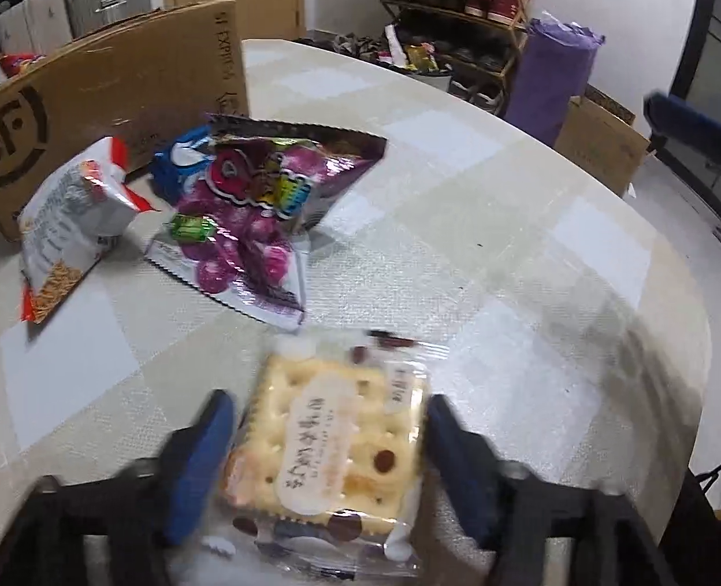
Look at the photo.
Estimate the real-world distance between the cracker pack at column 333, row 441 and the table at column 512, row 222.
7.7 inches.

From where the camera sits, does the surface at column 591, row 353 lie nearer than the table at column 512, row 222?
Yes.

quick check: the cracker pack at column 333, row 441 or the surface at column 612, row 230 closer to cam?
The cracker pack at column 333, row 441.

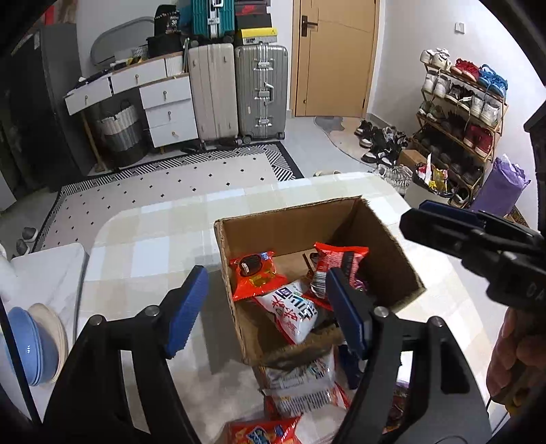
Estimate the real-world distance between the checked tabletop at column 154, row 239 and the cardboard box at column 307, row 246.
12.1 inches.

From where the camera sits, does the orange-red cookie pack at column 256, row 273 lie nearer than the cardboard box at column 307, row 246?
Yes.

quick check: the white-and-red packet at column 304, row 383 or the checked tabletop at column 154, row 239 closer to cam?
The white-and-red packet.

